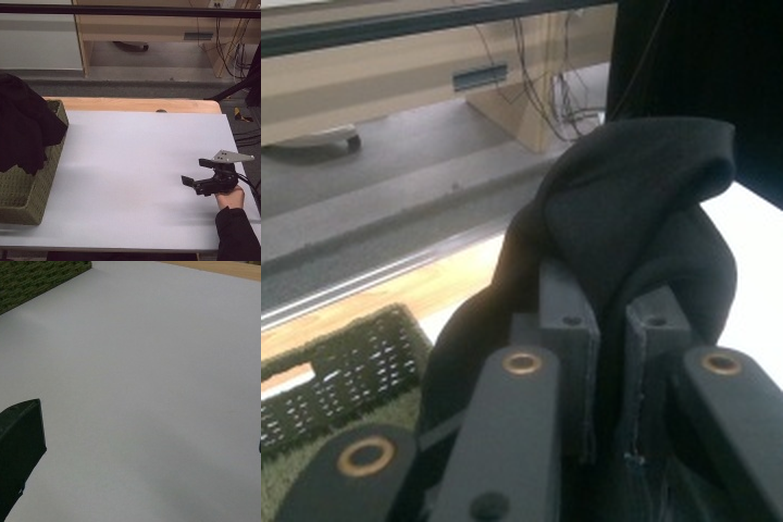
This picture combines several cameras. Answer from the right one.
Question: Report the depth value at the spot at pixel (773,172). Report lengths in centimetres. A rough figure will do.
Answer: 137 cm

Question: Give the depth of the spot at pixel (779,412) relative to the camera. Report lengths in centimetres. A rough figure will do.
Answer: 6 cm

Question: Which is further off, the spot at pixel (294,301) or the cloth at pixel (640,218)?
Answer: the spot at pixel (294,301)

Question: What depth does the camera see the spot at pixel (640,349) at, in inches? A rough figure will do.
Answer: 3 in

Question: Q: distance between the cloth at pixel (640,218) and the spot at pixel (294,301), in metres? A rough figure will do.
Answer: 1.46 m

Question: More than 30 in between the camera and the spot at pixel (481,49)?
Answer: yes

